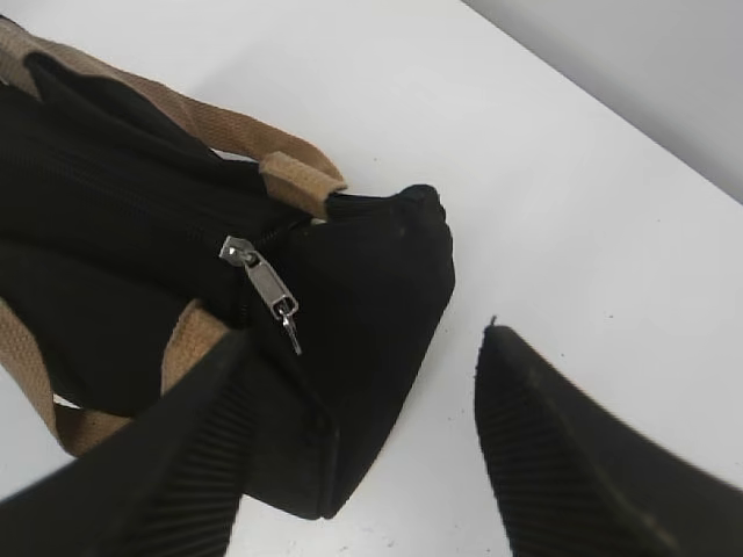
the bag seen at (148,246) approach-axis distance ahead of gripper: 7 centimetres
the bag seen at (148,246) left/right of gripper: left
